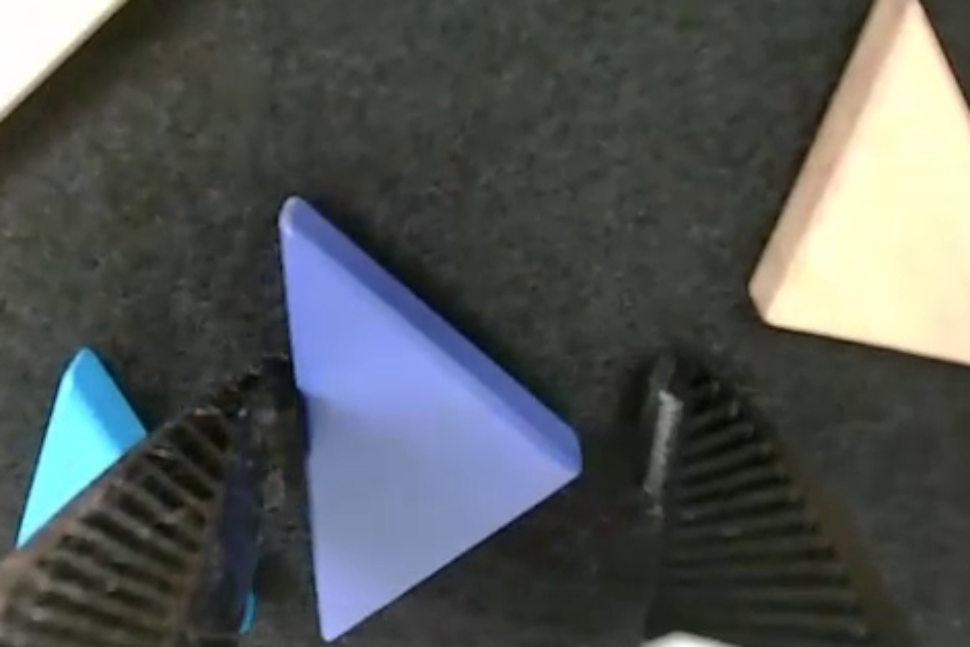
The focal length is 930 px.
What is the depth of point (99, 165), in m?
0.111
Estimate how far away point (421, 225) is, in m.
0.112
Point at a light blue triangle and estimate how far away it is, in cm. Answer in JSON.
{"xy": [83, 429], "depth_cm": 12.1}
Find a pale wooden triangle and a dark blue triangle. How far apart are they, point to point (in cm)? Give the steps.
Pale wooden triangle: pixel (898, 194), depth ≈ 9.8 cm
Dark blue triangle: pixel (402, 429), depth ≈ 11.7 cm
Difference in the image plane ≈ 5.8 cm
Depth difference = 11.7 - 9.8 = 1.9 cm
Distance = √(difference in the image plane² + depth difference²) = √(5.8² + 1.9²) = 6.1 cm
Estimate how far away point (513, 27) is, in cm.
10.0
